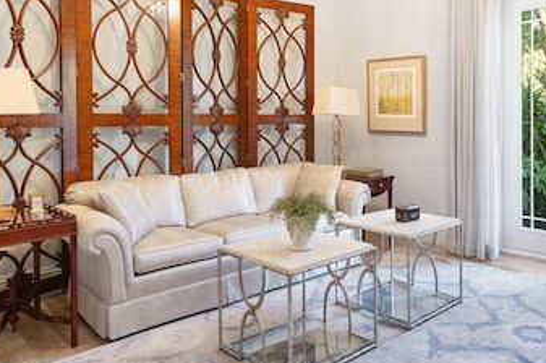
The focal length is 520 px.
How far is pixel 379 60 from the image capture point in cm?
525

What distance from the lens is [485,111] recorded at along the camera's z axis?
13.9 ft

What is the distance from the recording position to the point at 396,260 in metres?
4.56

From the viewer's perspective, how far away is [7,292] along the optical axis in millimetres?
3764

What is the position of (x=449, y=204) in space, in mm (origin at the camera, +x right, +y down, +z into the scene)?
(1647, 219, 4680)

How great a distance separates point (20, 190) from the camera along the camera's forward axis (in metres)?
3.83

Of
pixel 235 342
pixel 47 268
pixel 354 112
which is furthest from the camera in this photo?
pixel 354 112

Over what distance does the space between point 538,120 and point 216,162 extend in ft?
9.58

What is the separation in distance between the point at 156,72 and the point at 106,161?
82cm

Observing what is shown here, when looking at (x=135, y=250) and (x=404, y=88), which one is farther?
(x=404, y=88)

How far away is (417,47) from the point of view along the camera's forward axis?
16.1 ft

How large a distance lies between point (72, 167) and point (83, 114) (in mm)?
388

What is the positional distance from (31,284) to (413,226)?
98.7 inches

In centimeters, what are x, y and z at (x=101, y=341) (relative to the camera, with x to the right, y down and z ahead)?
(-94, 88, 320)

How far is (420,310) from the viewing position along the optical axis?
3297 mm

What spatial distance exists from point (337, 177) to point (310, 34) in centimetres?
165

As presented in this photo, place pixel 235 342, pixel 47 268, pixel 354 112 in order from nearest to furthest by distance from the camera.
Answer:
pixel 235 342 → pixel 47 268 → pixel 354 112

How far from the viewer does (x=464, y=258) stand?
4522mm

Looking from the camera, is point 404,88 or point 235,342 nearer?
point 235,342

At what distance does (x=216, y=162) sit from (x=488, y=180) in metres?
2.46

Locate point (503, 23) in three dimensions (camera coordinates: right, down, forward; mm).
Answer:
(2086, -1430, 4334)

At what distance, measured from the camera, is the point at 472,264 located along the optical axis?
14.0 feet

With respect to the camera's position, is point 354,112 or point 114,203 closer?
point 114,203
